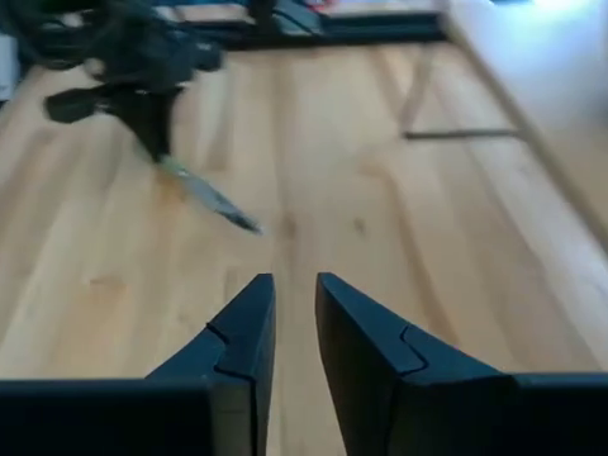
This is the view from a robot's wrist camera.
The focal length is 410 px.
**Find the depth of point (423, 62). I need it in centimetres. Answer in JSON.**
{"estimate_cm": 61.2}

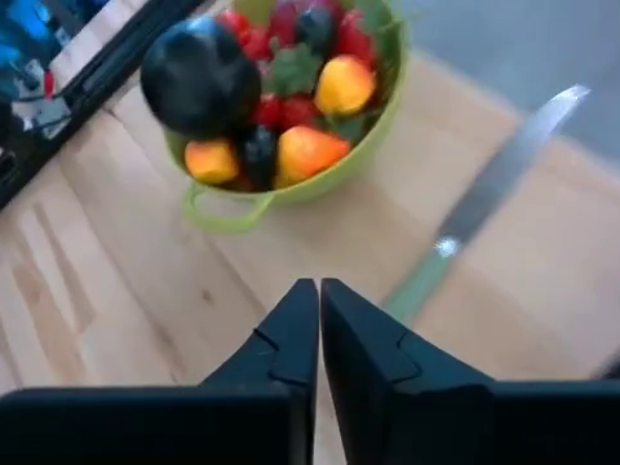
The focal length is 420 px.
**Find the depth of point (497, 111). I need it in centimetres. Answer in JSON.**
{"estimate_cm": 26.0}

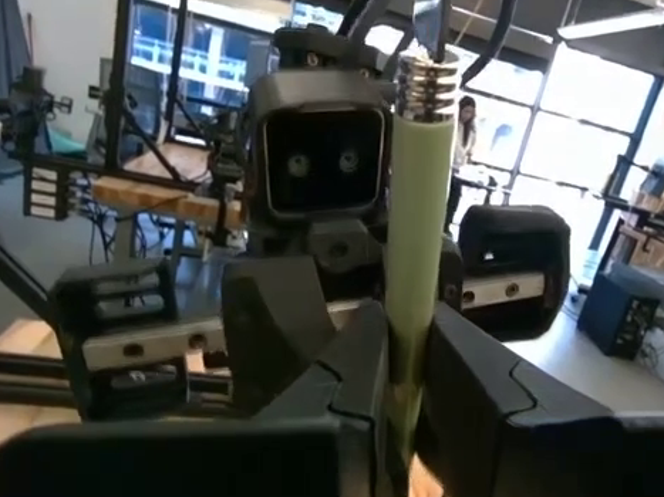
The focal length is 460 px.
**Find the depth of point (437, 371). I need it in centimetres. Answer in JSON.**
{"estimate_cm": 9.1}

